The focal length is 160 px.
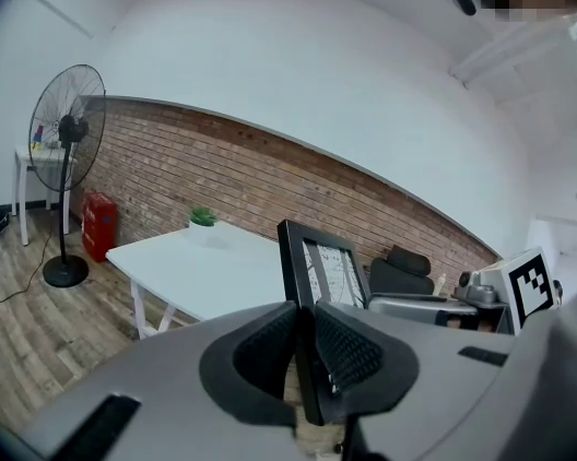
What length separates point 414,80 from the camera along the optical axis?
29.07 inches

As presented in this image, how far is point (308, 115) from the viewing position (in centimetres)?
87.5

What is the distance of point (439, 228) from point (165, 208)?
2296 mm

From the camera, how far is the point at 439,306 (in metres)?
0.11

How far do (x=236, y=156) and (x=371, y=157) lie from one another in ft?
2.96

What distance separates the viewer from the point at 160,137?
1024 millimetres

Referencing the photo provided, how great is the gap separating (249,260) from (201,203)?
665mm

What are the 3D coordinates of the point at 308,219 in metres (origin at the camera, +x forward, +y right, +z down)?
(1.132, 0.140, -0.079)

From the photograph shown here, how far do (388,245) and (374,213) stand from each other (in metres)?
0.29

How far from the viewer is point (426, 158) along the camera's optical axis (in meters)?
0.89

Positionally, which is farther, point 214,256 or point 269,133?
point 269,133

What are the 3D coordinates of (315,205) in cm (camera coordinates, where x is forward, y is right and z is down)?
(111.5, 18.4, -17.0)

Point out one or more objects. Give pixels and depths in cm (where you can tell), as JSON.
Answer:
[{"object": "table", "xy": [208, 264], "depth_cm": 58.2}, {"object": "red box", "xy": [98, 227]}, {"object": "standing fan", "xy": [66, 155]}]

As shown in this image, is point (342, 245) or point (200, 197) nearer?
point (342, 245)

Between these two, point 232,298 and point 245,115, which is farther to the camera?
point 245,115

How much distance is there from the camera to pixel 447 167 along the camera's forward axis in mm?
889

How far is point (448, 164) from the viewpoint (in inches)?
34.69

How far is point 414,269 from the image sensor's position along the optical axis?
38.15 inches
